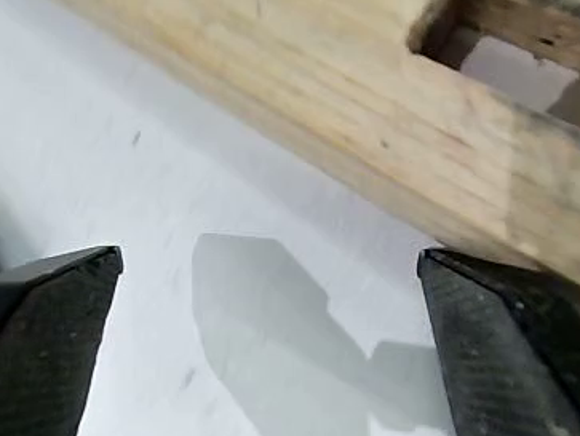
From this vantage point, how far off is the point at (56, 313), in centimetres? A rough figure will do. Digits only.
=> 7
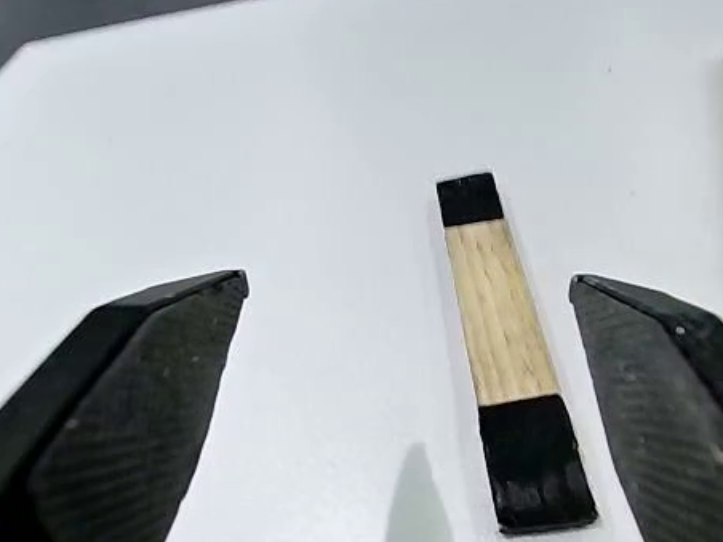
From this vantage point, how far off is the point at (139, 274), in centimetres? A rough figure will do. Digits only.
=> 25
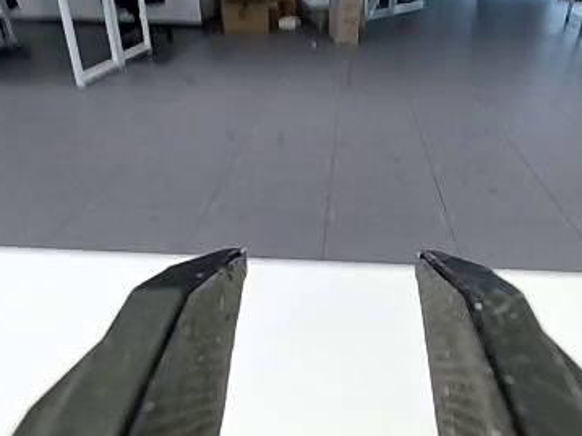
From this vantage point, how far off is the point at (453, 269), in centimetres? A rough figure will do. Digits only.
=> 8
